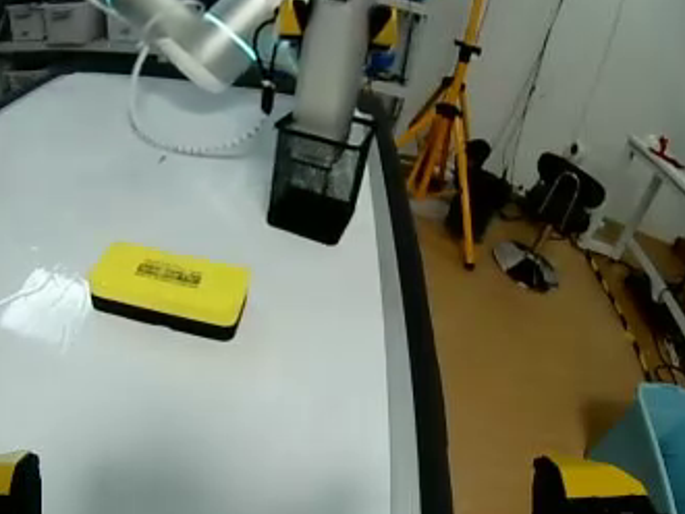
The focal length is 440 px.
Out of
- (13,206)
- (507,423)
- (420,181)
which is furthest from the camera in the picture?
(420,181)

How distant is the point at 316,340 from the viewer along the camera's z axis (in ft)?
0.997

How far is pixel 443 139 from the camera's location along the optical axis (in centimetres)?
201.5

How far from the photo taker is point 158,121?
545 mm

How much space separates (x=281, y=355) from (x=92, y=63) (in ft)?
2.679

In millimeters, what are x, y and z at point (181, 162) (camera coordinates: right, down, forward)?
(-179, -109, 463)

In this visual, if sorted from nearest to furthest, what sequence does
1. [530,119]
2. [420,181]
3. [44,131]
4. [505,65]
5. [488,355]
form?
[44,131] < [488,355] < [420,181] < [505,65] < [530,119]

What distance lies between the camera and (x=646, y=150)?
1817mm

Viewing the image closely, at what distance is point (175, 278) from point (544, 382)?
4.994 feet

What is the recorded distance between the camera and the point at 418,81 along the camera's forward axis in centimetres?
236.1

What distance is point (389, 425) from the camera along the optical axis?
26.0 cm

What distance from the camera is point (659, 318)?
2.020 metres

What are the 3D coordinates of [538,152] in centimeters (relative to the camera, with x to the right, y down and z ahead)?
(131.8, -69.5, 265.5)

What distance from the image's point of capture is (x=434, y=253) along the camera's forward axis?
1.954 meters

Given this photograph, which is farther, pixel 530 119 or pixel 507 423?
pixel 530 119

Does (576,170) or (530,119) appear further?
(530,119)

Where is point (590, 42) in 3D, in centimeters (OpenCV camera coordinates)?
(159.6, -133.7, 218.7)

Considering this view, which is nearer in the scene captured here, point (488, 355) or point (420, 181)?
point (488, 355)

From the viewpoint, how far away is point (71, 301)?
0.272m

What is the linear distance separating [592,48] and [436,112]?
141.8 centimetres

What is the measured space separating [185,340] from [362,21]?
260 millimetres

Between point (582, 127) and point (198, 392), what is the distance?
9.867 ft

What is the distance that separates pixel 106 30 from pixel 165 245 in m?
2.167
